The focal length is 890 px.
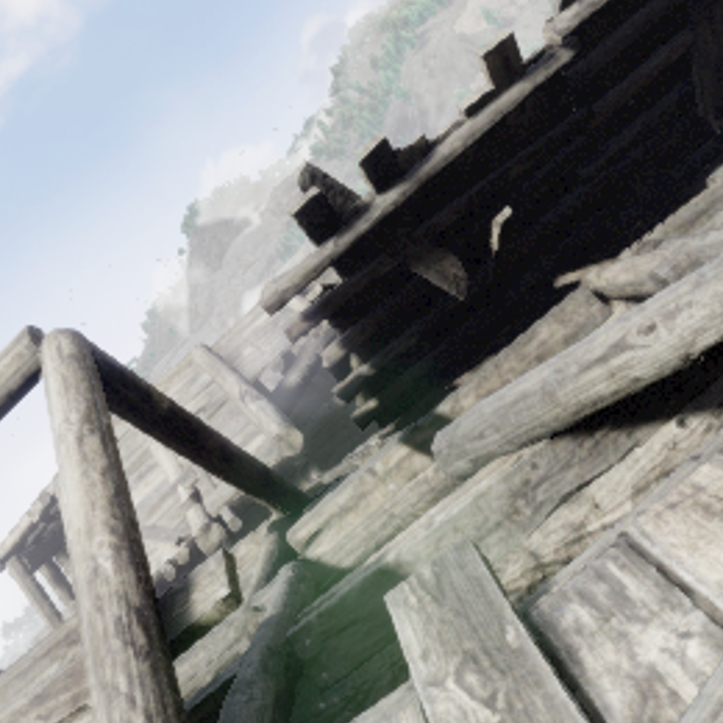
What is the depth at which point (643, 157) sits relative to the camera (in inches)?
433

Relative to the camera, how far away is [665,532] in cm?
365

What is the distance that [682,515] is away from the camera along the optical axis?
367 cm

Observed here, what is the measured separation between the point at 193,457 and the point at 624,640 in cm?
730

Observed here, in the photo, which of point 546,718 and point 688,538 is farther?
point 688,538

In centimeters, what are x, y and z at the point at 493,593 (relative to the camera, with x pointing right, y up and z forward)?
(49, -89, 387)

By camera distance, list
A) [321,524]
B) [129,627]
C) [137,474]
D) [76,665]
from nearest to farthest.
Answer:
[129,627]
[76,665]
[321,524]
[137,474]

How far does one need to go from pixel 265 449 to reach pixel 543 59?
398 inches

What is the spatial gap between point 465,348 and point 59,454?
6688 mm

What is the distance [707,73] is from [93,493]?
8243mm

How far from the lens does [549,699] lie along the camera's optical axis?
10.5ft

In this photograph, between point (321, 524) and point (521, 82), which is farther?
point (321, 524)

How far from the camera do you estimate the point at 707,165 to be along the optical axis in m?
12.3

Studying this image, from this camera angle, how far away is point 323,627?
625 centimetres

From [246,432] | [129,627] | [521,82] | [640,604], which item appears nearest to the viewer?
[640,604]

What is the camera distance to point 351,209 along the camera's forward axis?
903 centimetres

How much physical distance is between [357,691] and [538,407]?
7.12 ft

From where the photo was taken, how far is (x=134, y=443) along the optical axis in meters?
20.5

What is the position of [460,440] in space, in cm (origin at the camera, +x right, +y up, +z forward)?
(65, -52, 672)

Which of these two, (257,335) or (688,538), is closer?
(688,538)

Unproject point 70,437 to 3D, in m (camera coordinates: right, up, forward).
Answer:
(-2.17, -0.55, 6.47)

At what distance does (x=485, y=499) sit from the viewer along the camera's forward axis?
6234 mm

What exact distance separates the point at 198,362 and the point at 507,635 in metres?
18.2
